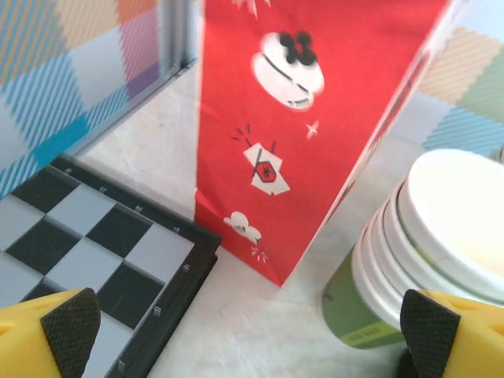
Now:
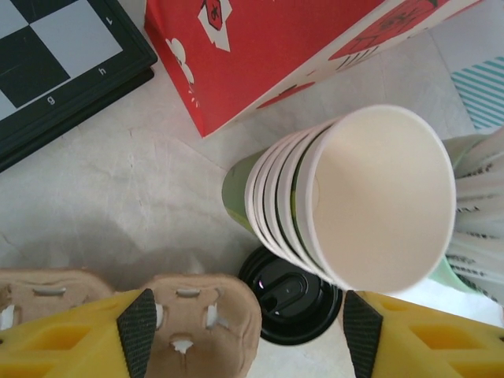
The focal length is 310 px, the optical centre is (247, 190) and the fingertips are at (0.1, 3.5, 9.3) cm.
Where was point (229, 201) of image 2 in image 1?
[341, 326]
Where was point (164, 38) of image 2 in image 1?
[222, 219]
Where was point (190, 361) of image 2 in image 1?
out of view
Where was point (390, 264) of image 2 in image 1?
out of view
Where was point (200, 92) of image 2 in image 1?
[269, 242]
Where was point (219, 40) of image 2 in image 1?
[276, 188]
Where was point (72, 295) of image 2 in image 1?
out of view
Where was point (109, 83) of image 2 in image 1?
[194, 274]
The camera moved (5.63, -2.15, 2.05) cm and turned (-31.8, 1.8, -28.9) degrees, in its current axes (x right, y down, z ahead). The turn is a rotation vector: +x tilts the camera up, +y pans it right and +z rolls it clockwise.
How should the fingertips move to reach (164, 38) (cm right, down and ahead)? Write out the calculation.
In image 1: (222, 219)
Lens distortion: small
Corrected for the turn = (222, 219) rotated by (31.8, -1.8, 28.9) degrees = (244, 22)
Disparity in x = 244 - 164 = 80 px
Pixels from centre = 244 - 247 = -3 px
Depth = (focal length · move right - pixels from centre · move ahead) / disparity = (310 · 5.63 - (-3) · 2.05) / 80 = (1745.3 - (-6.15)) / 80 = 1751.45 / 80 = 21.9 cm
Right of the camera ≈ -6.0 cm
Down from the camera ≈ -10.9 cm
Offset = (right, down, depth) - fingertips = (-6.0, -10.9, 21.9) - (0.1, 3.5, 9.3) = (-6.1, -14.4, 12.6) cm
Between the fingers? no
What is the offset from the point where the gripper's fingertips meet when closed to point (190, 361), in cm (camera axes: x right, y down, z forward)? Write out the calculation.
In image 1: out of view, so can't triangulate
Estimated depth ≈ 26.2 cm
Right of the camera ≈ -4.8 cm
Down from the camera ≈ 14.7 cm
Offset = (right, down, depth) - fingertips = (-4.8, 14.7, 26.2) - (0.1, 3.5, 9.3) = (-4.9, 11.2, 16.9) cm
Between the fingers? no
